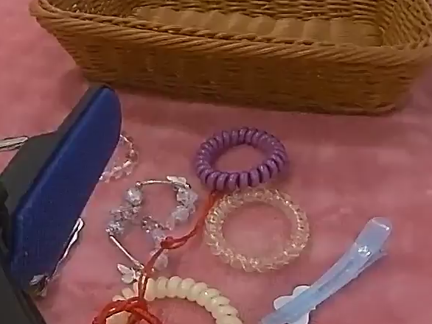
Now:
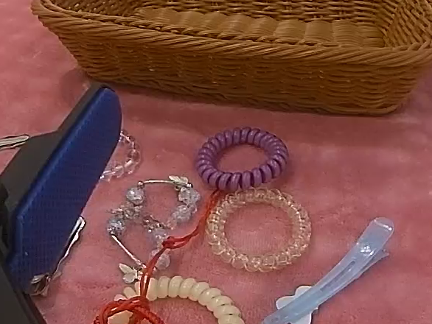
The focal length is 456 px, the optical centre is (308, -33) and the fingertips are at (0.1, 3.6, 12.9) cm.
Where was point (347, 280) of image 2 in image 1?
[345, 280]
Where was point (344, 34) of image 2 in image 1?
[342, 33]
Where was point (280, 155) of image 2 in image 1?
[278, 155]
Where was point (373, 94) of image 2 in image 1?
[371, 93]
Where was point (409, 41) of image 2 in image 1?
[407, 40]
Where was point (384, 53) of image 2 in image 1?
[382, 52]
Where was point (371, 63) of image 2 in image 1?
[368, 62]
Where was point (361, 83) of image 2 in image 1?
[359, 82]
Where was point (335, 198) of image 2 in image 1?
[334, 198]
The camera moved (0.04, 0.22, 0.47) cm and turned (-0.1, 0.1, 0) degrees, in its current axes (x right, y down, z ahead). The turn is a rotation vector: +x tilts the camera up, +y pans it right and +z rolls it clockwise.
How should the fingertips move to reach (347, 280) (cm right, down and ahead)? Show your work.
In image 1: (345, 280)
Lens distortion: too large to triangulate
Depth by eye ≈ 16.1 cm
Right of the camera ≈ 1.7 cm
Down from the camera ≈ 13.5 cm
From the fingertips = (right, down, depth) − fingertips = (1.7, 13.5, 16.1) − (0.1, 3.6, 12.9) = (1.6, 9.9, 3.2) cm
If I closed now, would that point be between the fingertips? no
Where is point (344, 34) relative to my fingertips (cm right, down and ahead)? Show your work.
In image 1: (342, 33)
Lens distortion: small
Without the rotation = (342, 33) rotated by (0.1, -0.1, 0) degrees = (341, 32)
Shift in x = 341 − 344 = -3 px, too small to triangulate
Depth by eye ≈ 39.4 cm
Right of the camera = (x − centre x) × depth ÷ focal length = (344 − 308) × 39.4 ÷ 456 = 3.1 cm
Down from the camera = (y − centre y) × depth ÷ focal length = (34 − (-33)) × 39.4 ÷ 456 = 5.8 cm
From the fingertips = (right, down, depth) − fingertips = (3.1, 5.8, 39.4) − (0.1, 3.6, 12.9) = (3.0, 2.2, 26.5) cm
If I closed now, would that point be between the fingertips? no
